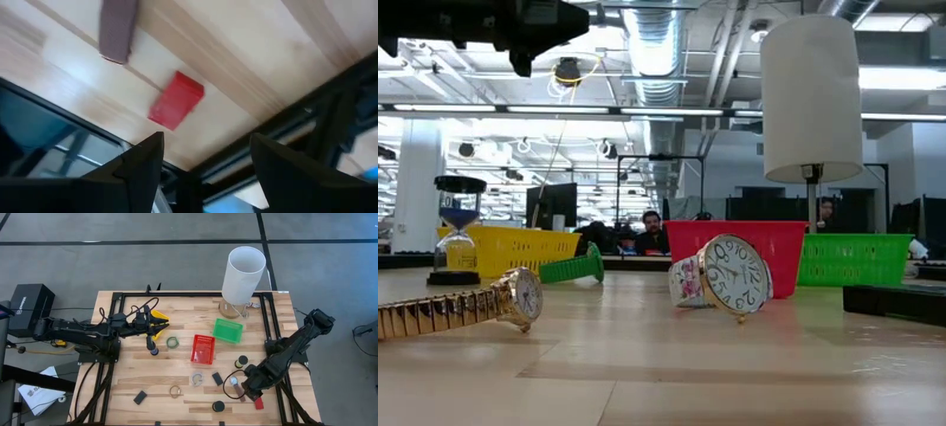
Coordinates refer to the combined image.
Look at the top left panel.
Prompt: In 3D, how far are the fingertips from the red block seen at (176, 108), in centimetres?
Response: about 9.6 cm

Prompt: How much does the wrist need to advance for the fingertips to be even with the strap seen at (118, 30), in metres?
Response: about 0.061 m

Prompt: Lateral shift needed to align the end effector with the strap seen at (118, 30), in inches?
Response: 2.6 in to the left

